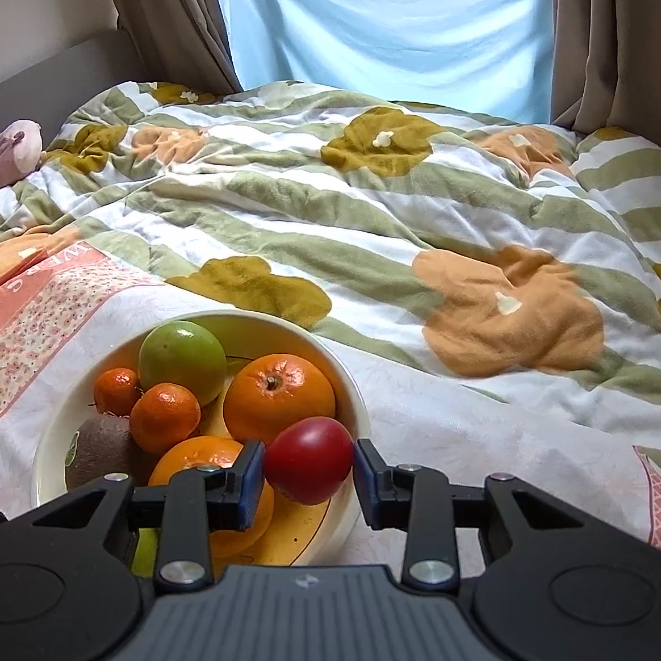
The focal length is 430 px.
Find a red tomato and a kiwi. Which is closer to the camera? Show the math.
Red tomato: at (310, 460), depth ~ 12.8 cm
Kiwi: at (101, 447), depth ~ 20.3 cm
Depths: 12.8 < 20.3
Answer: red tomato
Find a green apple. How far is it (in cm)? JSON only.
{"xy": [180, 352], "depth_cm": 23.2}
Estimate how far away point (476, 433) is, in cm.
23.1
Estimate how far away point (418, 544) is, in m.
0.066
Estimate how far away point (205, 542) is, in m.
0.068
